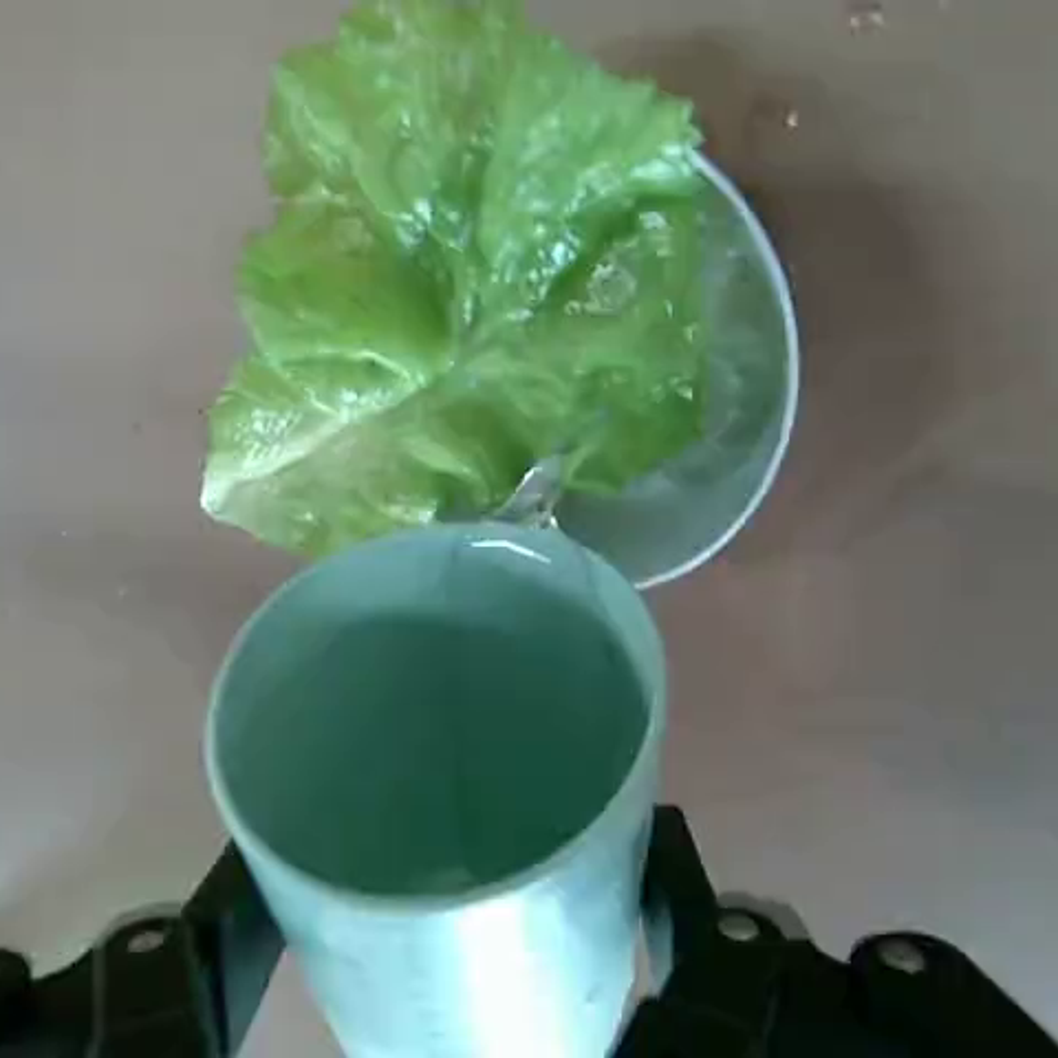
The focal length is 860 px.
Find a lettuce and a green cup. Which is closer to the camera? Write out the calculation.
Lettuce: pixel (461, 265), depth ≈ 20.5 cm
Green cup: pixel (439, 761), depth ≈ 17.2 cm
Compare the depths: 17.2 < 20.5
Closer: green cup
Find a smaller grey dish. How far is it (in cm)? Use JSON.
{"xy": [748, 411], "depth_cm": 19.4}
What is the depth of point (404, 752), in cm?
16.8
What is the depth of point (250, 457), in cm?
24.0
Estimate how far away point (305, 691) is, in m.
0.147
